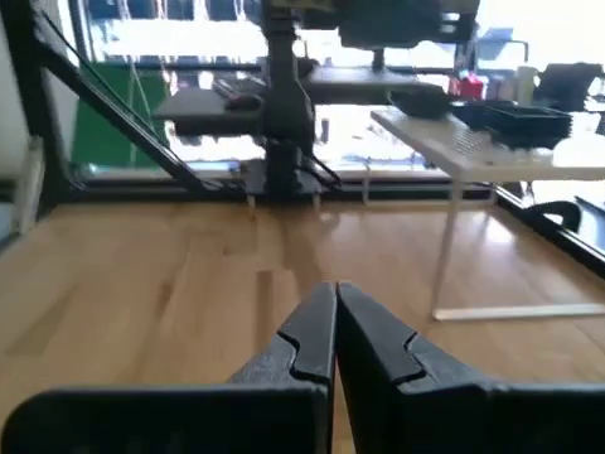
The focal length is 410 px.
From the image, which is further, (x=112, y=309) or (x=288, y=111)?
(x=288, y=111)

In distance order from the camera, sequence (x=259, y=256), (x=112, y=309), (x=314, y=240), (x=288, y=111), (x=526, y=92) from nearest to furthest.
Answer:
1. (x=112, y=309)
2. (x=259, y=256)
3. (x=314, y=240)
4. (x=288, y=111)
5. (x=526, y=92)

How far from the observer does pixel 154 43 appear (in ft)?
10.860

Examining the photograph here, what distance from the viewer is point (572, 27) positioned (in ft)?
10.905

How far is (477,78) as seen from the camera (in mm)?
2304

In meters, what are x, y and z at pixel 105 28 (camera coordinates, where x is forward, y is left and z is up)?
(3.198, 1.559, 1.568)

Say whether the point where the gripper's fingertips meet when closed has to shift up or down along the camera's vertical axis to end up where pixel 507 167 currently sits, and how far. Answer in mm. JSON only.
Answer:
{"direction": "up", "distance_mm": 69}

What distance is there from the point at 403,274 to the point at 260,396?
0.467 m

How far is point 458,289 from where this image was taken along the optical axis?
45.7 cm

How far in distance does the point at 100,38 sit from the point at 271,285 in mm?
3540

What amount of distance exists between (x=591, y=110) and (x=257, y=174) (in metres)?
2.594

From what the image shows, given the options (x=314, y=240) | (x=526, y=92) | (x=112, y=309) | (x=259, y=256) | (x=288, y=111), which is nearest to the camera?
(x=112, y=309)

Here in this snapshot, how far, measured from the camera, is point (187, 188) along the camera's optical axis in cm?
67.1

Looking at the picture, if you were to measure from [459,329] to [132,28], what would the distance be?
3642 millimetres

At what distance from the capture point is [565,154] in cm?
38.9

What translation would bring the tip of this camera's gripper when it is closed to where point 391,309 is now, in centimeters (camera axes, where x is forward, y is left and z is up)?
(30.9, -8.1, -6.5)

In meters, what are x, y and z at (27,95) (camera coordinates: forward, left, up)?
(0.581, 0.397, 0.190)

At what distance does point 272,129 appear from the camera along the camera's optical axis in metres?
0.636

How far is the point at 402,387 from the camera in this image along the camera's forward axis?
0.189 feet

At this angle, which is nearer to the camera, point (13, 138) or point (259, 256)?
point (259, 256)

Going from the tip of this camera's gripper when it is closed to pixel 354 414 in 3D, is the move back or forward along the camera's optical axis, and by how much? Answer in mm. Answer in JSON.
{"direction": "back", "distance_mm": 27}

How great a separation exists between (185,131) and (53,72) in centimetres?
50.0

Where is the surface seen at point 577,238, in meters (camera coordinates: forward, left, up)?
(0.541, -0.365, -0.016)

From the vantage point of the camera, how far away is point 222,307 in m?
0.414

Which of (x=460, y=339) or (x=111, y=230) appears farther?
(x=111, y=230)

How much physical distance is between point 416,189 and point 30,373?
60.0 centimetres

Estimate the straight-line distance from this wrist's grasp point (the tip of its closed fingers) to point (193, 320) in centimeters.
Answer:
31.2
